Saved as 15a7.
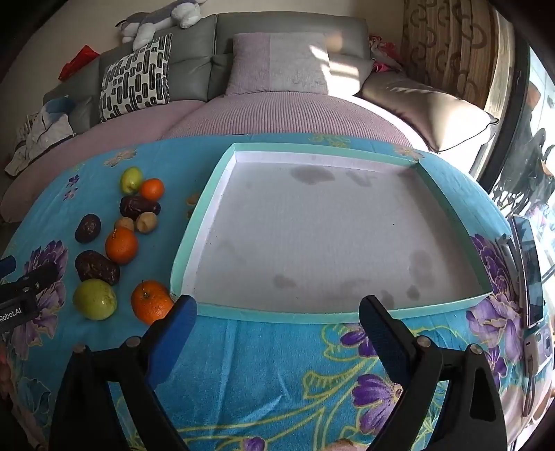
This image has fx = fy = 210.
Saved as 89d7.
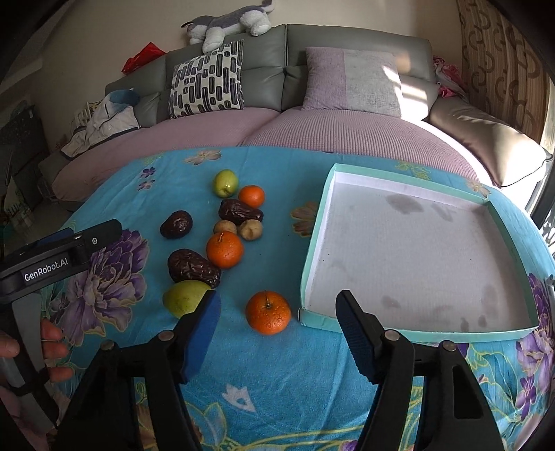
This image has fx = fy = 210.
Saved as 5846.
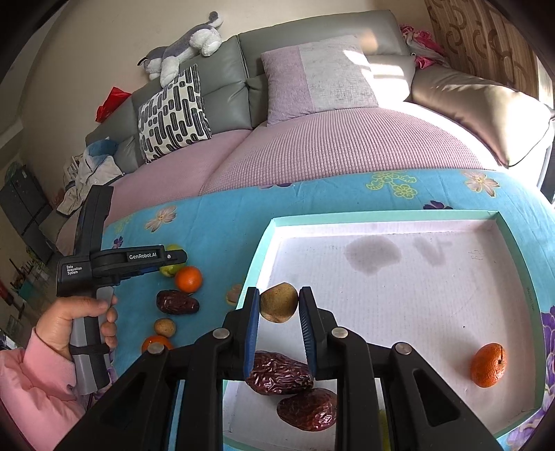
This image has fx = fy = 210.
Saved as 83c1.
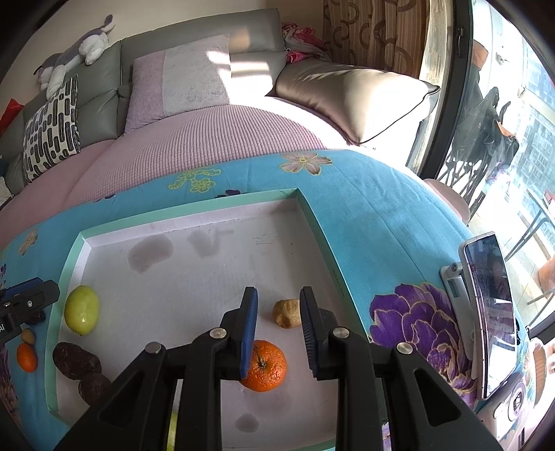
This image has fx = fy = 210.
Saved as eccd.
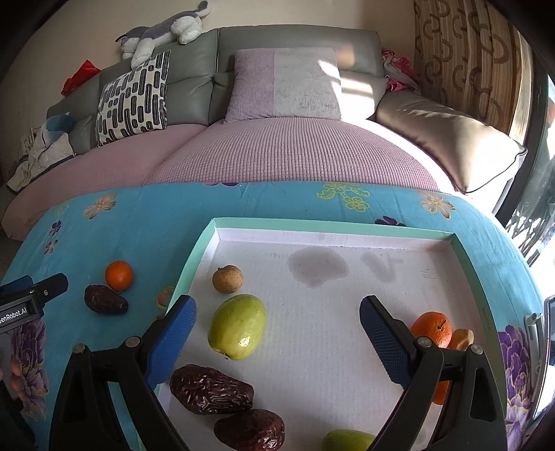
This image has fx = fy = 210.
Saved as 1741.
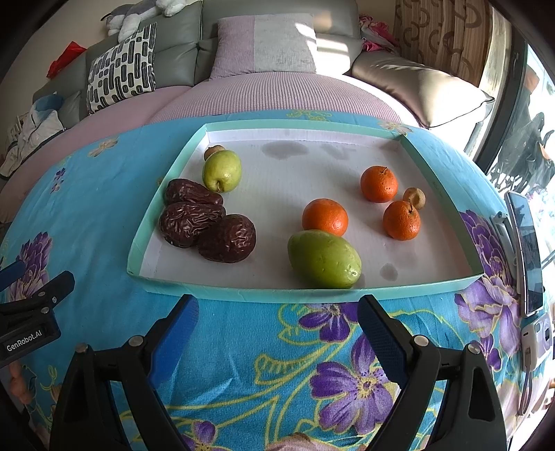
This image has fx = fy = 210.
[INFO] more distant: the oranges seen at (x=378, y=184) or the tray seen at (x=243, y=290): oranges
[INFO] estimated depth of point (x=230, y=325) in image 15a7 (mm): 150
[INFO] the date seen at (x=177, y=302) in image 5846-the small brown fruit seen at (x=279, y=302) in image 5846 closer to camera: small brown fruit
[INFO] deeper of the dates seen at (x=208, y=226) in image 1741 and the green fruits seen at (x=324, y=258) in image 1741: dates
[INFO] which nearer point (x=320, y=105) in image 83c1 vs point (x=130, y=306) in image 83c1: point (x=130, y=306) in image 83c1
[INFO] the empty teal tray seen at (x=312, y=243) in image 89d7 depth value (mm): 191
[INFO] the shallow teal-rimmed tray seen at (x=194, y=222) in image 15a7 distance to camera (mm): 183
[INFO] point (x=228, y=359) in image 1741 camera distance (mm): 119
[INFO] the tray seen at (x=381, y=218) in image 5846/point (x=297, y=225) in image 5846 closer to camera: tray seen at (x=381, y=218) in image 5846
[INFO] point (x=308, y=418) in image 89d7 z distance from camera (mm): 111
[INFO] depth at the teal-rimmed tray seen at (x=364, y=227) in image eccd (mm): 209
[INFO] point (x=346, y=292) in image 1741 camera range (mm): 121
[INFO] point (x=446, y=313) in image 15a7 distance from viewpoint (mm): 145
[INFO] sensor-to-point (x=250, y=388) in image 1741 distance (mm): 108
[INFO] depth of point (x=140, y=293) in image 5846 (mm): 272
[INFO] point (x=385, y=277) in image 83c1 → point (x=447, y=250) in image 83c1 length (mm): 111
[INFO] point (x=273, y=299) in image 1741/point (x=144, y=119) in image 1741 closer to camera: point (x=273, y=299) in image 1741
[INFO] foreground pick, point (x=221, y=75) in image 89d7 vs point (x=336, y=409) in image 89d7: point (x=336, y=409) in image 89d7
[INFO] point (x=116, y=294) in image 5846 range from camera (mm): 285
